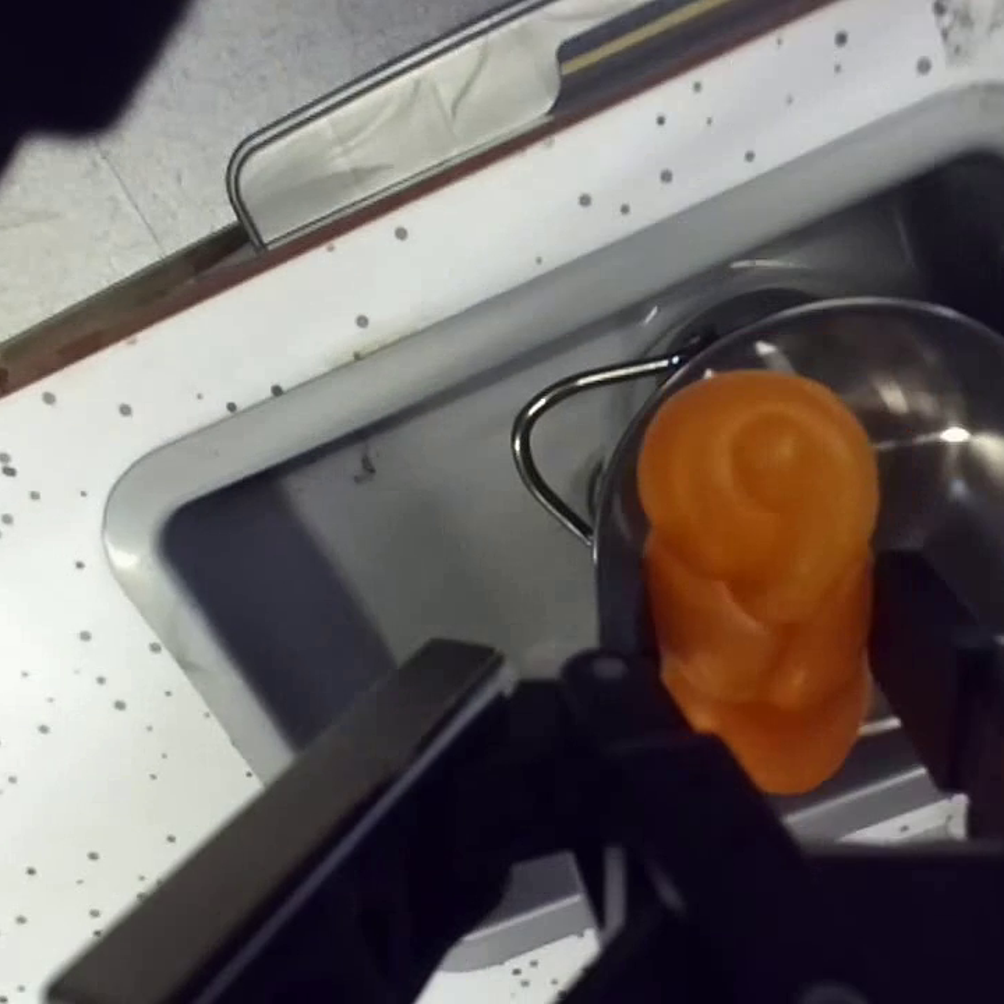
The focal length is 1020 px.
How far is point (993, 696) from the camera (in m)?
0.115
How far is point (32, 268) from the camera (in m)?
0.907
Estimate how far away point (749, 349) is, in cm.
23.2
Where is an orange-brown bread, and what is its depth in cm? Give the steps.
Position in the image: (760, 557)
Edges: (647, 582), (872, 582)
Size in pixels = 872 − 647 = 225 px
Real size ≈ 3.3 cm
Depth = focal length × real size ÷ size in pixels = 1020 × 3.3 ÷ 225 = 15.0 cm
